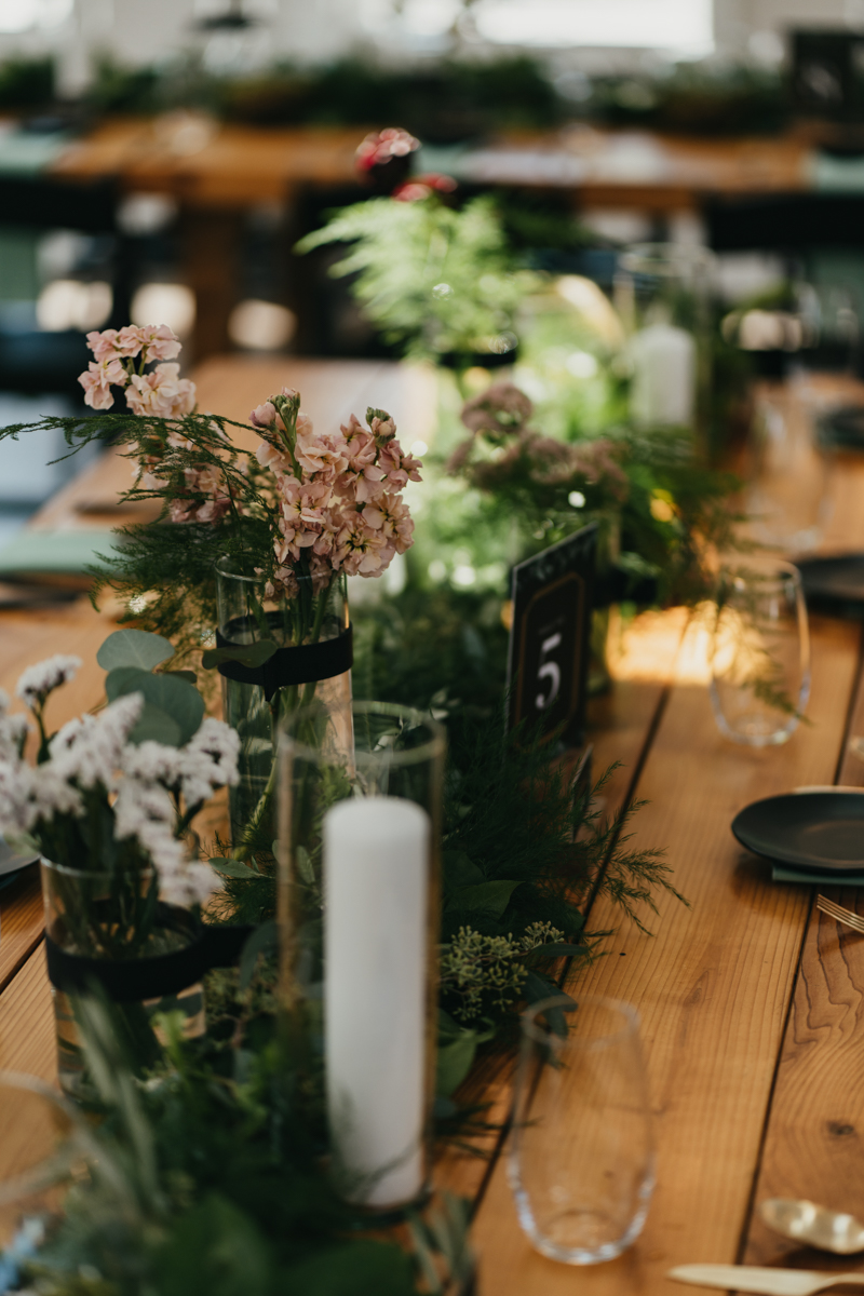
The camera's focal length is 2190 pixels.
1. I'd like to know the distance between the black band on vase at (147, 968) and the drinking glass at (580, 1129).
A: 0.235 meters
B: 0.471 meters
A
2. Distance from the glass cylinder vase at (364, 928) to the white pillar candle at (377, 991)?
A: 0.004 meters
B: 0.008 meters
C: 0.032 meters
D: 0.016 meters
C
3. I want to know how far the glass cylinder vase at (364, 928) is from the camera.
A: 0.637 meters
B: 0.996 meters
B
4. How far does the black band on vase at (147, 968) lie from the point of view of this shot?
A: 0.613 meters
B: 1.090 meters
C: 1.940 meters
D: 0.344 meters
B
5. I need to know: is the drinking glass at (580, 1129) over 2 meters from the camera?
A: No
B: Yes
A
